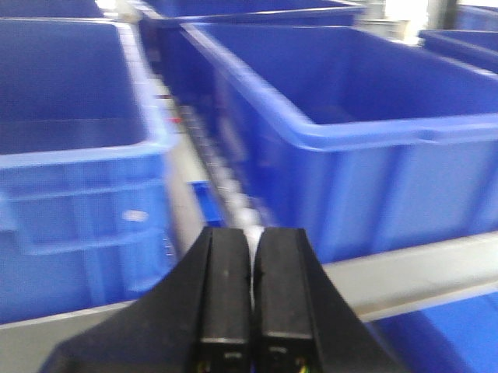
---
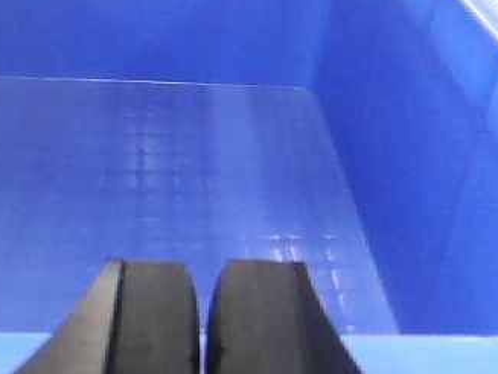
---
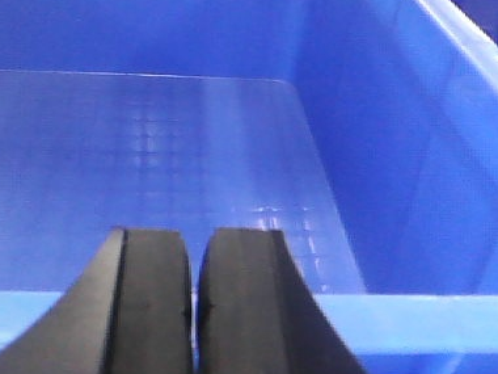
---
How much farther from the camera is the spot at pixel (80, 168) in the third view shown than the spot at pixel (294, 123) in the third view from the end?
10.0 centimeters

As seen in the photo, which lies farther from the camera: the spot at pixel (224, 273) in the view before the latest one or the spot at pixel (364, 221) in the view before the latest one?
The spot at pixel (364, 221) in the view before the latest one

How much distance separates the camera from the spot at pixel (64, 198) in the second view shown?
About 42.2 centimeters

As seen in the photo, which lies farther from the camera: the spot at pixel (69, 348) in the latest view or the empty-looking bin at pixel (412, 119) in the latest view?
The empty-looking bin at pixel (412, 119) in the latest view

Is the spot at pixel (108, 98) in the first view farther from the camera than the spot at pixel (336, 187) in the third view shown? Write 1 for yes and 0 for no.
1

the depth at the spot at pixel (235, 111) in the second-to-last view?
About 51.5 centimeters

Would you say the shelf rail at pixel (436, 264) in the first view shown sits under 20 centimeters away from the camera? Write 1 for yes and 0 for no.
0

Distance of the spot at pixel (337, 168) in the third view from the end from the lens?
About 33.0 centimeters

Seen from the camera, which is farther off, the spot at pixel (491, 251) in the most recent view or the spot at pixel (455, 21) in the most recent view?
The spot at pixel (455, 21) in the most recent view

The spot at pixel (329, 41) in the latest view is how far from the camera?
About 43.6 centimeters

